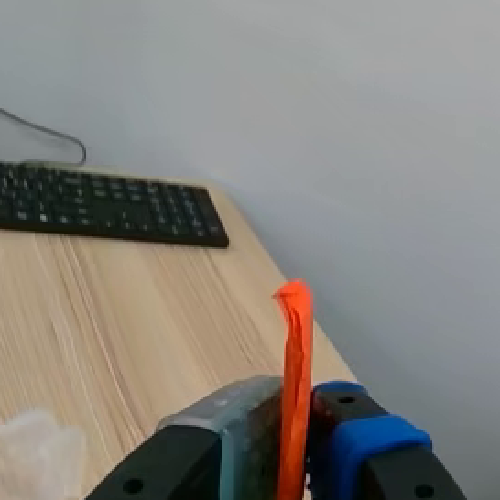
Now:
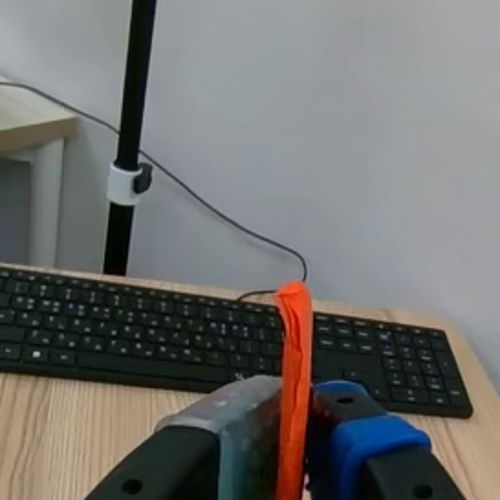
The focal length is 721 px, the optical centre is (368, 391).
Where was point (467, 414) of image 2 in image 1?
[225, 244]
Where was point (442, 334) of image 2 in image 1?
[203, 190]
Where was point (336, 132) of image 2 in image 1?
[93, 23]
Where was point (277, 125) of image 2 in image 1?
[40, 19]
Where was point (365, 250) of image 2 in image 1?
[134, 129]
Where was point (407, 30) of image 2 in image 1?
out of view
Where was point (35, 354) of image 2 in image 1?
out of view
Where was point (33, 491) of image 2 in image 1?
out of view
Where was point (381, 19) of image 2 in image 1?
out of view
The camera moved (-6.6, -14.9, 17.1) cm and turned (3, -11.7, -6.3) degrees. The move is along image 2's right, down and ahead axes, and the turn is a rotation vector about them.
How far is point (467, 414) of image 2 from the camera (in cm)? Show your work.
Match in image 1: (225, 244)
Lens distortion: small
Corrected for the turn = (225, 244) rotated by (-3, 11.7, 6.3) degrees = (389, 279)
Shift in y = 279 - 414 = -135 px
Pixels from centre = 279 - 391 = -112 px
Depth = (focal length * move down - pixels from centre * move ahead) / shift = (721 * (-14.9) - (-112) * 17.1) / (-135) = (-10742.9 - (-1915.2)) / (-135) = -8827.7 / (-135) = 65.4 cm
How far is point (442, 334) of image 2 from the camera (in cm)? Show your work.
Match in image 1: (203, 190)
Lens distortion: small
Corrected for the turn = (203, 190) rotated by (-3, 11.7, 6.3) degrees = (374, 226)
Shift in y = 226 - 334 = -108 px
Pixels from centre = 226 - 391 = -165 px
Depth = (focal length * move down - pixels from centre * move ahead) / shift = (721 * (-14.9) - (-165) * 17.1) / (-108) = (-10742.9 - (-2821.5)) / (-108) = -7921.4 / (-108) = 73.3 cm
